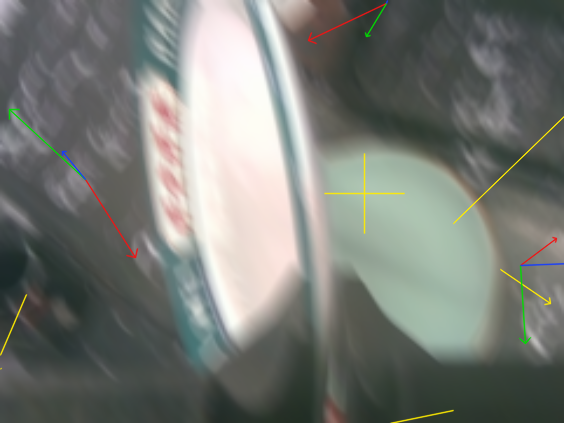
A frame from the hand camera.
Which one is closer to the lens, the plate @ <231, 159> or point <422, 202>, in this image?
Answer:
the plate @ <231, 159>
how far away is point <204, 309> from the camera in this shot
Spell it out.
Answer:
twenty-five centimetres
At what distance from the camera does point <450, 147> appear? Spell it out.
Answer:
forty-two centimetres
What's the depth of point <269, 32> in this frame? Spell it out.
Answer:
eleven centimetres
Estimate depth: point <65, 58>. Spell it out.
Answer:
sixty-four centimetres
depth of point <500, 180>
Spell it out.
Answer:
forty centimetres
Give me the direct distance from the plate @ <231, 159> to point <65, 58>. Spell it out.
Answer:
fifty centimetres
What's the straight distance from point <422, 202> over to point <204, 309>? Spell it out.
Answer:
twenty-one centimetres
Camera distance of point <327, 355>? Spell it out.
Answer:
eleven centimetres
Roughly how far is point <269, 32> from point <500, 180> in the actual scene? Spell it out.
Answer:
thirty-four centimetres
